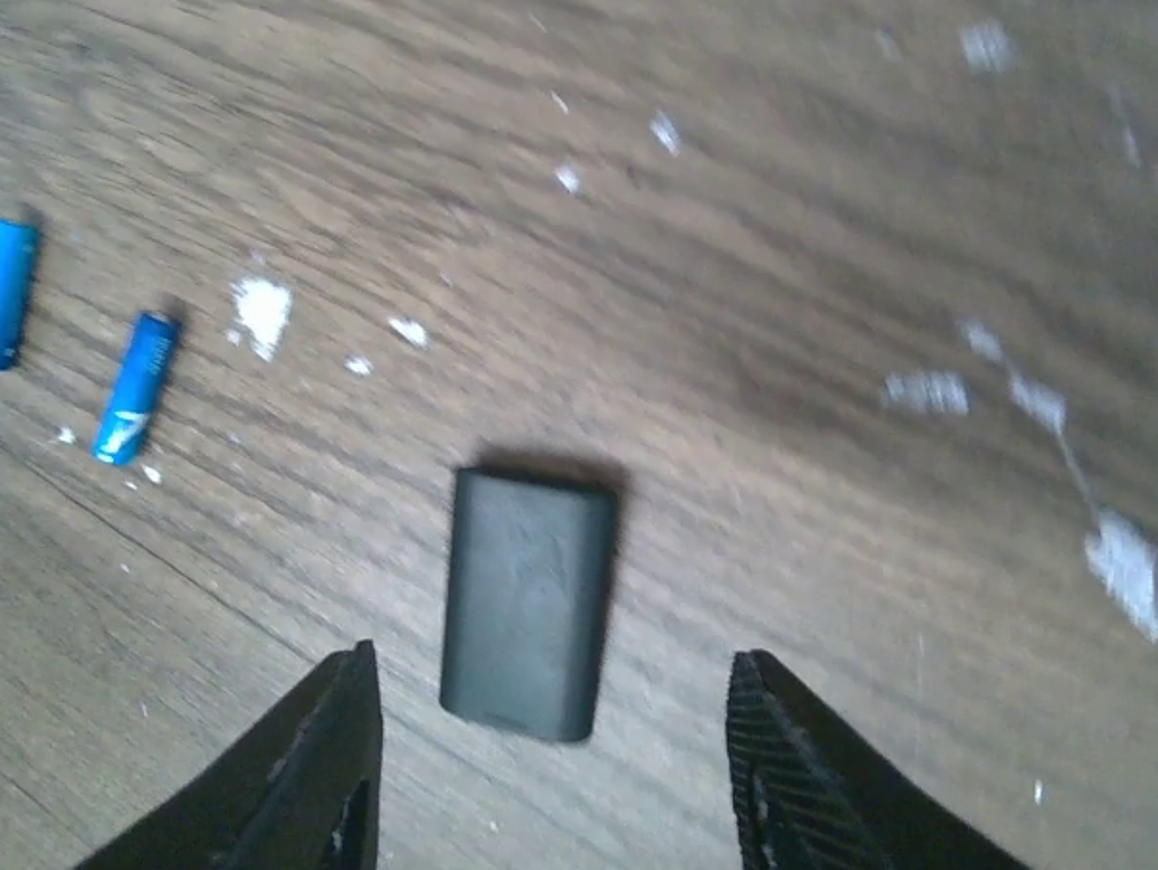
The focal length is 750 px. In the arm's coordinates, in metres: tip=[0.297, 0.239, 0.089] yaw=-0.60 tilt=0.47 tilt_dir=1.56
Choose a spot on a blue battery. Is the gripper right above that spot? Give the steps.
Blue battery: at (154, 337)
Where the gripper would land: (678, 561)
Error right in the image ≈ -0.137 m
Error up in the image ≈ 0.053 m
Image right, in the arm's axes = (cos(yaw), sin(yaw)) = (cos(-0.60), sin(-0.60)) = (0.825, -0.565)
Image up, in the arm's axes = (-sin(yaw), cos(yaw)) = (0.565, 0.825)
Move = error right × image right + error up × image up = -0.137 × (0.825, -0.565) + 0.053 × (0.565, 0.825) = (-0.083, 0.121) m
Target = tip + move = (0.297, 0.239) + (-0.083, 0.121) = (0.214, 0.360) m
Distance to move = √((-0.083)² + 0.121²) = 0.147 m
Lined up (within 0.02 m)? 0.147 ≥ 0.02, so no
